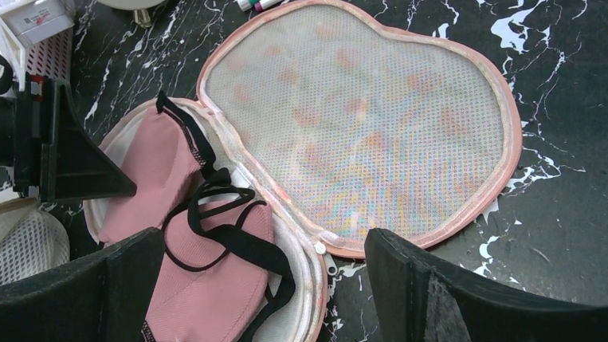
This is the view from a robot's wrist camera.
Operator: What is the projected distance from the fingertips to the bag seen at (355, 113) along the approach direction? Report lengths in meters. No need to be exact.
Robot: 0.17 meters ahead.
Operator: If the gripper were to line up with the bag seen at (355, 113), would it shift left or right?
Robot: Right, no doubt.
